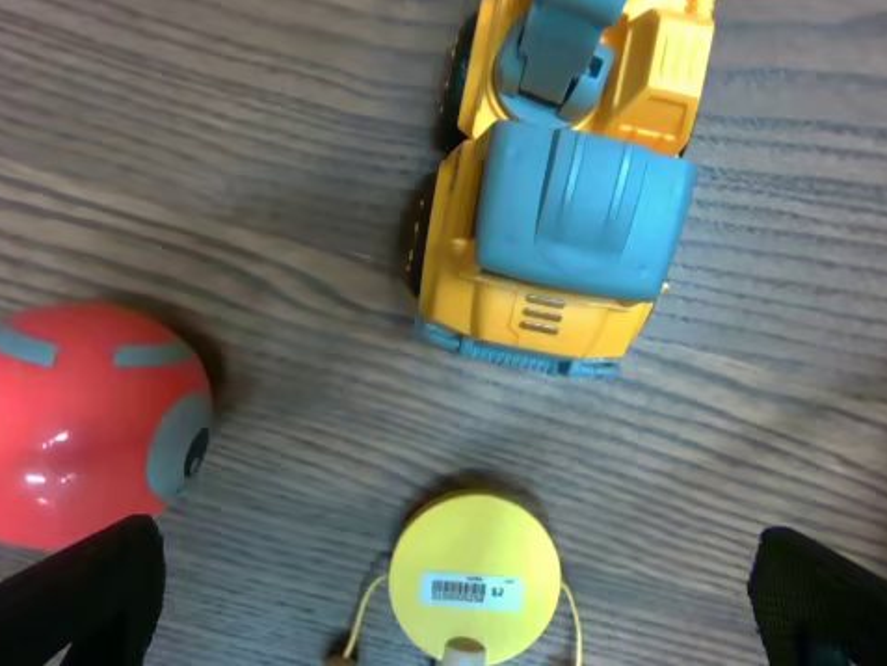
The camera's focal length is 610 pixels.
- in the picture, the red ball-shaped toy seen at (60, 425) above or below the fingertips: above
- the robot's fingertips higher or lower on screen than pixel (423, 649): higher
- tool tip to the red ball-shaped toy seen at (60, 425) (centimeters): 8.5
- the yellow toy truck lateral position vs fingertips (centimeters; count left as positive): -1.9
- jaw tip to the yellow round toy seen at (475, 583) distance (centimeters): 8.7
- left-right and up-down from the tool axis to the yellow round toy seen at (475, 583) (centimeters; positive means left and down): -0.4, 6.9
